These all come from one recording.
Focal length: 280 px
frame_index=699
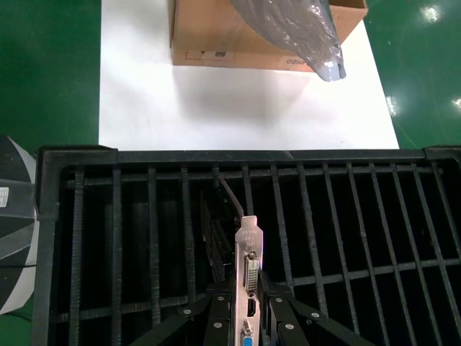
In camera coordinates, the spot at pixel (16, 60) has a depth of 112.3 cm.
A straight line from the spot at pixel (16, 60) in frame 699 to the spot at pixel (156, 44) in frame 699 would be 96.2 cm long.
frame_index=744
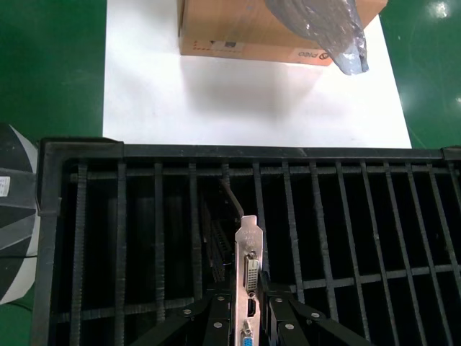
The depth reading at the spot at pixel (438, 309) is 36.0 cm.
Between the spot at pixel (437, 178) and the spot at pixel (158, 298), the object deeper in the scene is the spot at pixel (437, 178).
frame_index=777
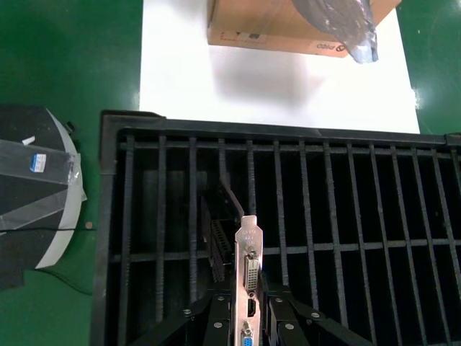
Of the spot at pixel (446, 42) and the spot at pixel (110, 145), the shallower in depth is the spot at pixel (110, 145).
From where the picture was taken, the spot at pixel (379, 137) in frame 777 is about 41.9 cm away.
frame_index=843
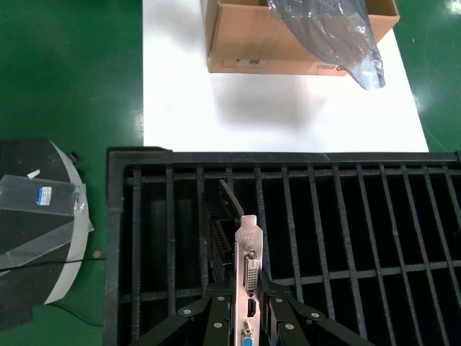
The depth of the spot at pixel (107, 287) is 29.4 cm.
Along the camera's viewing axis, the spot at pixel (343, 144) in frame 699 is 56.4 cm out.
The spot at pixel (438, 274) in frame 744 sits 38.6 cm from the camera.
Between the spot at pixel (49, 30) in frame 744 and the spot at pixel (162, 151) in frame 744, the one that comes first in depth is the spot at pixel (162, 151) in frame 744.
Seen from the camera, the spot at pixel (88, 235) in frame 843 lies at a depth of 102.4 cm.
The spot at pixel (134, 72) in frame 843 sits 127.6 cm from the camera.
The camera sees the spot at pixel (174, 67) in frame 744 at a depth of 49.4 cm.
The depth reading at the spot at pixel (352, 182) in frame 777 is 41.5 cm.
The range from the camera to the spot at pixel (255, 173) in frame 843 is 38.3 cm.
